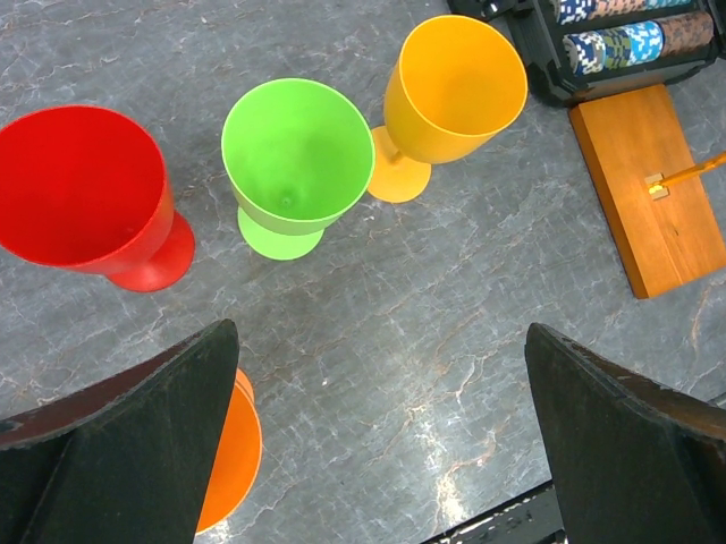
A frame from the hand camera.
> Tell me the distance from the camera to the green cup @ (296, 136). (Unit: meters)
Estimated at 0.327 m.
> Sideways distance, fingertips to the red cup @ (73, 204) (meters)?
For the red cup @ (73, 204): 0.195 m left.
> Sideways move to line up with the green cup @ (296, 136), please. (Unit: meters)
0.059 m left, more or less.
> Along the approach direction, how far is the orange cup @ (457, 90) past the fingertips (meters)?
About 0.257 m, forward only.
